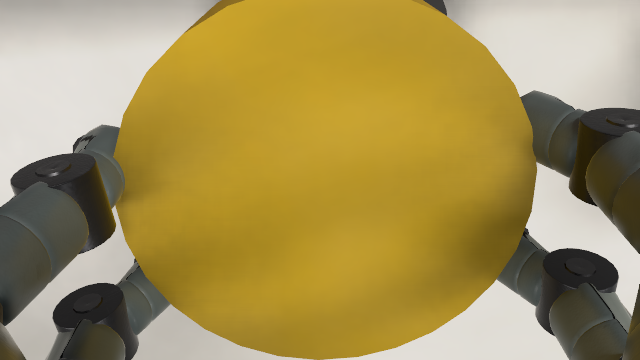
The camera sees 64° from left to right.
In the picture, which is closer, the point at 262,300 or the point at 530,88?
the point at 262,300

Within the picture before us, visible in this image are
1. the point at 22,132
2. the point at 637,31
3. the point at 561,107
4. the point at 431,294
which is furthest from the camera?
the point at 22,132

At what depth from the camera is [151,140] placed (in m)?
0.112

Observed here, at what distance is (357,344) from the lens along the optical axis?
0.141 m

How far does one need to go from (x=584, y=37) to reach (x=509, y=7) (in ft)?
0.169

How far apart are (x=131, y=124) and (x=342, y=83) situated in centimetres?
4.7

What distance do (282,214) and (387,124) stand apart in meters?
0.032

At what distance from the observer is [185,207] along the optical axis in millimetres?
118

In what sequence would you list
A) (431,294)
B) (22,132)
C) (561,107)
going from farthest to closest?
(22,132) → (431,294) → (561,107)

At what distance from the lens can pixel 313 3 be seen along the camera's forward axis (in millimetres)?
100

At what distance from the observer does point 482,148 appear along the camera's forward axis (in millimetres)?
114

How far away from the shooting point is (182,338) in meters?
0.416

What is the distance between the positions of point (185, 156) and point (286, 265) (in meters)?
0.036

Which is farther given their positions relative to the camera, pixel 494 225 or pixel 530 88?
pixel 530 88

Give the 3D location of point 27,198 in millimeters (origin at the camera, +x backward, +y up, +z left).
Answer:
(-92, -3, 53)

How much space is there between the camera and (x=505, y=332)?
1.369 feet

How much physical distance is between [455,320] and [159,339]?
24.2 centimetres

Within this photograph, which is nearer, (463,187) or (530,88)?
(463,187)

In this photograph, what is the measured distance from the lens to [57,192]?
0.096m

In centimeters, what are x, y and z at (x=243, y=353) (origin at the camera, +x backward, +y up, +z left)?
(-42.5, -14.5, 6.4)

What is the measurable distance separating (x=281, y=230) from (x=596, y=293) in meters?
0.071

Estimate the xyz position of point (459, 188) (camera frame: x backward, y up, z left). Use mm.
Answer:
(-117, -2, -32)

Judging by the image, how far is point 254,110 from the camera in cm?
10.8
